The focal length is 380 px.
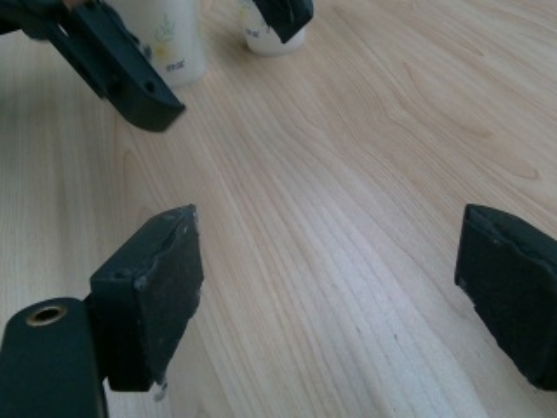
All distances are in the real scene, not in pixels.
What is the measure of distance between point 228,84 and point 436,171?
180mm

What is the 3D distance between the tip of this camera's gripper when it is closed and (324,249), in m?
0.099

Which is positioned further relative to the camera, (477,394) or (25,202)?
(25,202)

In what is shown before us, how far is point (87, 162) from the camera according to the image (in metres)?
0.278

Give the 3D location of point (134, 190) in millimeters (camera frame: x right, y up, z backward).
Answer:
(-95, 12, -256)

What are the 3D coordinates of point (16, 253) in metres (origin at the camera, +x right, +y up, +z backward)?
(-0.159, -0.027, -0.237)

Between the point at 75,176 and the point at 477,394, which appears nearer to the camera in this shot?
the point at 477,394

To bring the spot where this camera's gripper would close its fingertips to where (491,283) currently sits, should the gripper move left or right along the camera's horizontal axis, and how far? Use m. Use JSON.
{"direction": "right", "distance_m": 0.032}

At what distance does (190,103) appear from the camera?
1.000 feet

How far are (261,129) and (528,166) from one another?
0.577 feet

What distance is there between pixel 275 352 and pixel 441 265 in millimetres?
96

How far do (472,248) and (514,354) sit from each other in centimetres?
2.4

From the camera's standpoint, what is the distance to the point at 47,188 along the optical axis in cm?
26.7

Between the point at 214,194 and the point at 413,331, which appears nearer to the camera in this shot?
the point at 413,331

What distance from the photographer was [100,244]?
0.763 feet

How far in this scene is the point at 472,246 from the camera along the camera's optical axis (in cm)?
8.6

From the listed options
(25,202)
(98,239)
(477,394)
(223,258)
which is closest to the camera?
(477,394)

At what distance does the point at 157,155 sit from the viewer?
0.273 meters

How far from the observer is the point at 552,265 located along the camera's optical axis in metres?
0.065

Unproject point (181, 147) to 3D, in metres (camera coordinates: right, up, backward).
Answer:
(-0.069, 0.044, -0.275)

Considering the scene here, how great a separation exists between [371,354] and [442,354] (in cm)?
3.2

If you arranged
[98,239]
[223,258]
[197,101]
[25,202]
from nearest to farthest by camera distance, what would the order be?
[223,258] < [98,239] < [25,202] < [197,101]

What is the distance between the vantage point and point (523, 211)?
206mm

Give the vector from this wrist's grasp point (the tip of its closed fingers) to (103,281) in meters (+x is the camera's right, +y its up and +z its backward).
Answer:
(-0.045, -0.004, 0.044)

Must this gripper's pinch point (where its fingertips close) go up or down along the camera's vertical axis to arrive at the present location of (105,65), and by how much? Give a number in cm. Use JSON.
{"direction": "up", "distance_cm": 5.4}

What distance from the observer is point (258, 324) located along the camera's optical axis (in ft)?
0.620

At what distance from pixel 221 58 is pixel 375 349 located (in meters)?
0.275
